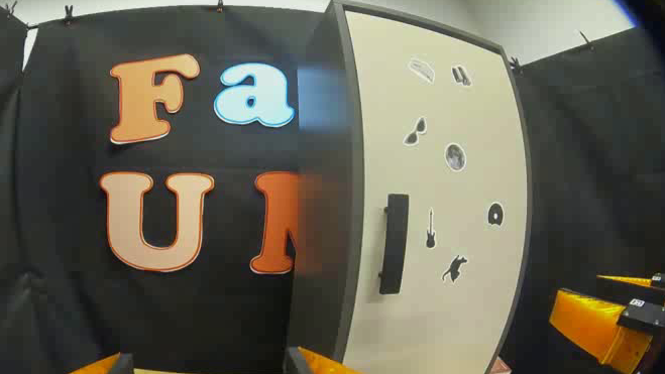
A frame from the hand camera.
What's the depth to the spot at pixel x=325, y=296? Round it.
Roughly 53 centimeters from the viewpoint.
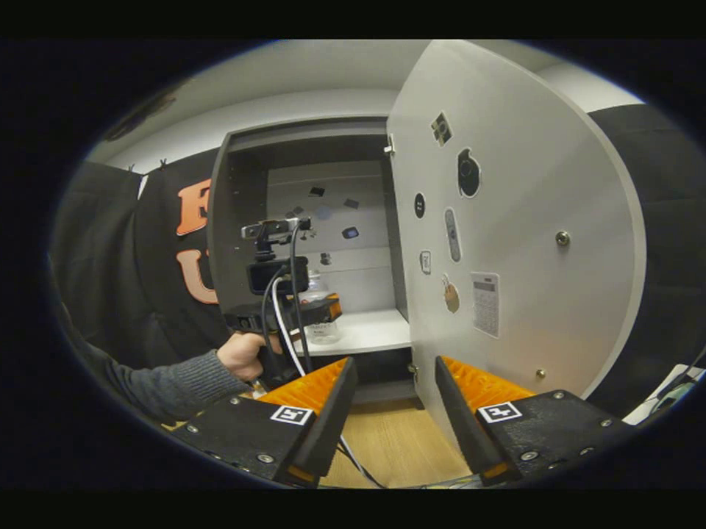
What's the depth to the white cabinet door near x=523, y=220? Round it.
Roughly 10 centimeters from the viewpoint.
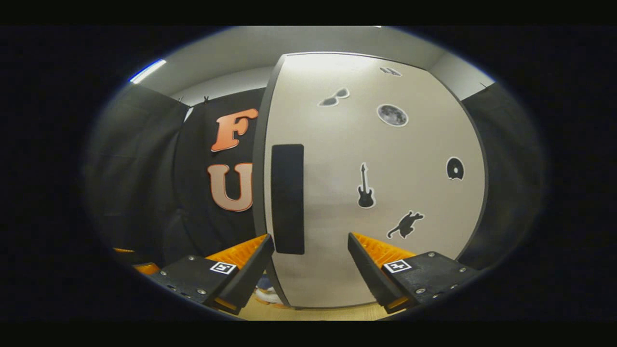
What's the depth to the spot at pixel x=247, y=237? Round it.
Roughly 66 centimeters from the viewpoint.
